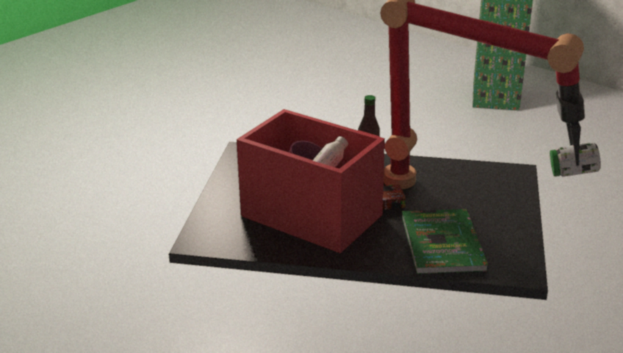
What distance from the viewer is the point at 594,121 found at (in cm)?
406.1

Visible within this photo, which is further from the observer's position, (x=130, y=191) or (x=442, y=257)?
(x=130, y=191)

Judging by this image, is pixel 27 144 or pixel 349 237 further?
pixel 27 144

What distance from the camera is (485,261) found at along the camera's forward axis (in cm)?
203.2

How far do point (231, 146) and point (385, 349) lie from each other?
2.608 feet

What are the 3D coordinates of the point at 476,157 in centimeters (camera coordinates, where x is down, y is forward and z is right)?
(-8.4, 378.2, 70.9)

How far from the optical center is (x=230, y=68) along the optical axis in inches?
181.95

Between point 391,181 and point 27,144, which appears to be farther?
point 27,144

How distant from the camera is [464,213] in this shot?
2208mm

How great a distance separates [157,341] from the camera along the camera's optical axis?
109.08 inches

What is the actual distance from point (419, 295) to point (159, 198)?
3.792 feet

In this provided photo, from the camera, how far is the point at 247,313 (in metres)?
2.886

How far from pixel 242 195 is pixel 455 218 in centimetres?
53.4

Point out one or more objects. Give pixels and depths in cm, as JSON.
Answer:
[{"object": "jar", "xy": [568, 162], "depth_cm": 209.8}]

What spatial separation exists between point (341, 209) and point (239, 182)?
0.296m

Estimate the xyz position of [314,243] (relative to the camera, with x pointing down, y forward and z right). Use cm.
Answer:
(16.1, 212.9, 0.8)

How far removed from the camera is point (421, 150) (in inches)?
151.04

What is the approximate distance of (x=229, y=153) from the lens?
2.524 m
